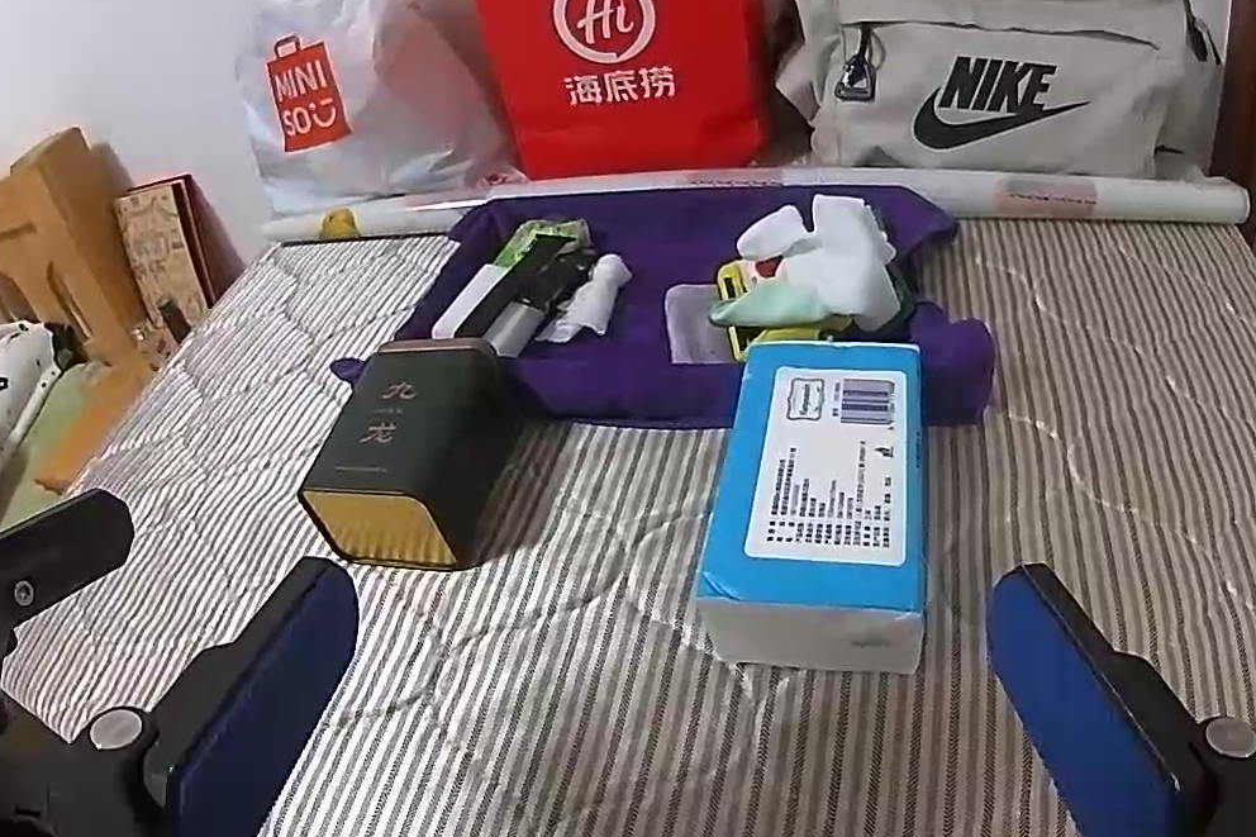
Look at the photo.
### To back away from the white crumpled cloth @ (x=831, y=247), should the gripper move toward the left or right side of the image?
Left.

### Looking at this photo's reflection in a mirror, which side of the picture is the blue tissue pack on, left or right?
Left.

